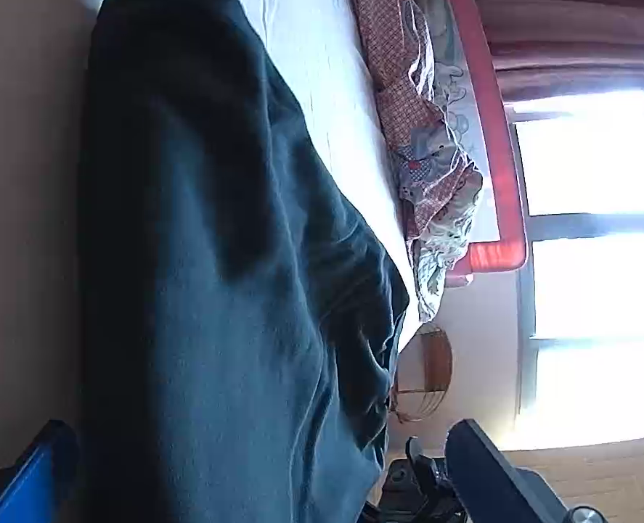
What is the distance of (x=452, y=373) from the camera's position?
7.224ft

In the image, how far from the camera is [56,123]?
0.409 feet

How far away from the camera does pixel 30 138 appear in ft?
0.374

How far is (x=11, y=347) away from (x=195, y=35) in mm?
120

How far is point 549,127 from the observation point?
6.720ft

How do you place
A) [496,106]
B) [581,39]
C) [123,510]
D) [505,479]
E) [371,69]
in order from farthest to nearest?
[581,39]
[496,106]
[371,69]
[123,510]
[505,479]

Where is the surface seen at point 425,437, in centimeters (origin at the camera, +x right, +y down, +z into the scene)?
(58.1, 92.8, 223.5)

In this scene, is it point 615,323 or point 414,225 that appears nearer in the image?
point 414,225

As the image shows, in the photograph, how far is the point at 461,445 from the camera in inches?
4.14

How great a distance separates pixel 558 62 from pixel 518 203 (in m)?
0.991

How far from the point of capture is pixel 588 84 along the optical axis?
182.1cm

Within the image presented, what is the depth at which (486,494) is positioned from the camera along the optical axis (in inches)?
3.49

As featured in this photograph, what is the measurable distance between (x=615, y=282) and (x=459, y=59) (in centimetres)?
137.3

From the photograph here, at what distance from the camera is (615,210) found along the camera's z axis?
6.411 feet

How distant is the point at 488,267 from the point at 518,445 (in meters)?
1.161

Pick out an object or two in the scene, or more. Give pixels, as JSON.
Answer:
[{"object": "folded dark pants", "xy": [217, 323]}]

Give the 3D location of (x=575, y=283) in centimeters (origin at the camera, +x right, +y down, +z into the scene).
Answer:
(131.0, 8.5, 203.9)

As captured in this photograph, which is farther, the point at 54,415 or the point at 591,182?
the point at 591,182
